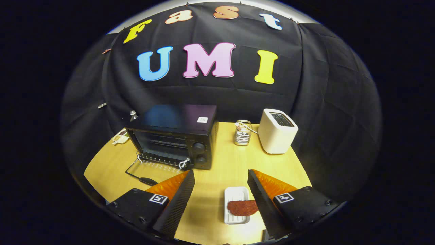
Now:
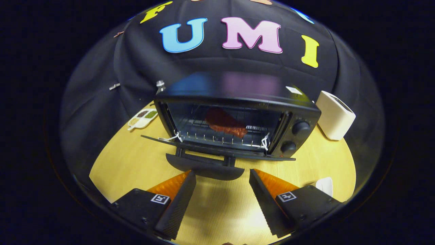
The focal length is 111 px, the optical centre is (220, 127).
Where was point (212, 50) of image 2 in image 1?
[176, 79]
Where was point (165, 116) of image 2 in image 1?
[133, 140]
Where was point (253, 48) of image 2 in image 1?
[207, 75]
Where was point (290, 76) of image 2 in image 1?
[242, 96]
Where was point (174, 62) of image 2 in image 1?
[148, 89]
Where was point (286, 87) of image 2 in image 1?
[199, 118]
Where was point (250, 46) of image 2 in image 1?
[205, 74]
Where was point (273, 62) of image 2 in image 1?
[225, 86]
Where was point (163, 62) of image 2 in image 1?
[139, 88]
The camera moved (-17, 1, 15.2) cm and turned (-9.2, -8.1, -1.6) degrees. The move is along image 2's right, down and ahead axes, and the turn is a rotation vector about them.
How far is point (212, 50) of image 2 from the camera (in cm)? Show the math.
Same point in image 1: (176, 79)
Lens distortion: too large to triangulate
Depth by eye ≈ 50.0 cm
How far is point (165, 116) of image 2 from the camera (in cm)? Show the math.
Same point in image 1: (133, 140)
Lens distortion: too large to triangulate
Depth by eye ≈ 23.4 cm
